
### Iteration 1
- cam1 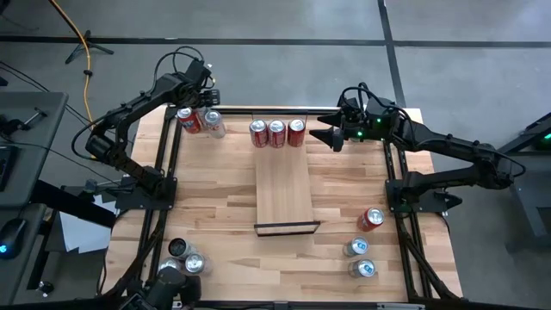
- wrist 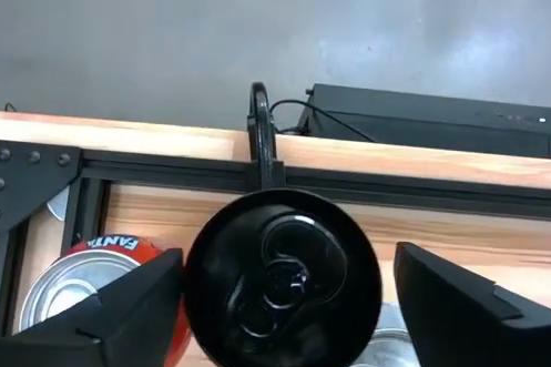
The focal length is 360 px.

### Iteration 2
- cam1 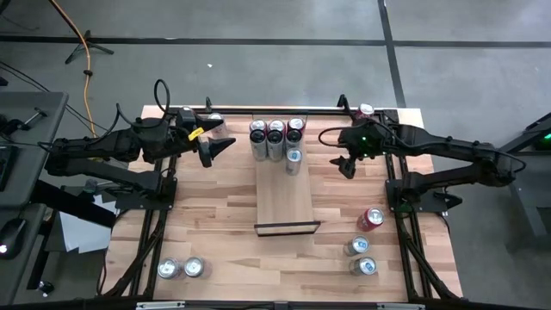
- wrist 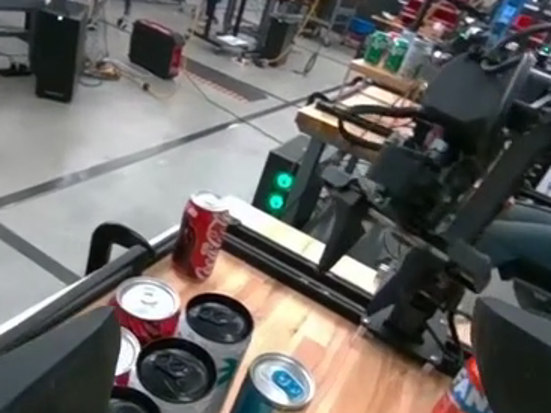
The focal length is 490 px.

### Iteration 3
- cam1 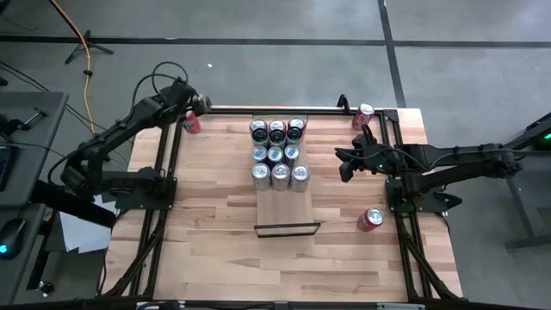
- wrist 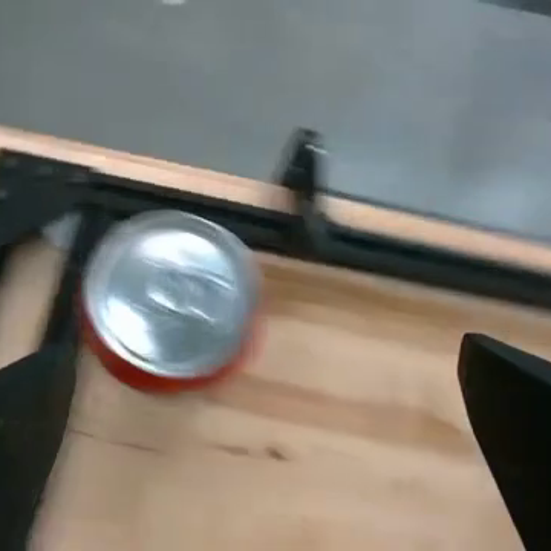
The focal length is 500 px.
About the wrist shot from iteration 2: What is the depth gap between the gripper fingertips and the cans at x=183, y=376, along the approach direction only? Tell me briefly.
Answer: Estimated 17.1cm.
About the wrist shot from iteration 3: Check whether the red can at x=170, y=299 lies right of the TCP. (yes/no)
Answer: no
